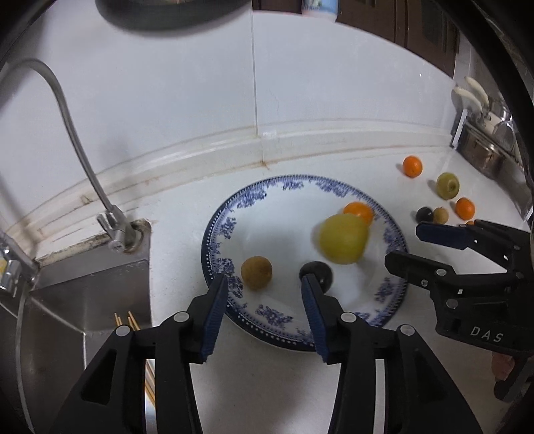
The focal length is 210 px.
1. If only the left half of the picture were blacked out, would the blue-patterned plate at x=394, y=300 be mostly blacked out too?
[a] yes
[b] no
b
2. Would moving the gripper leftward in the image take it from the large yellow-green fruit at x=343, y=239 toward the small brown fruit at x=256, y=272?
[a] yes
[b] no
a
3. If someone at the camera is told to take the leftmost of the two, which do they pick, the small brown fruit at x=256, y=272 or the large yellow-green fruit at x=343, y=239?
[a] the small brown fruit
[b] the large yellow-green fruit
a
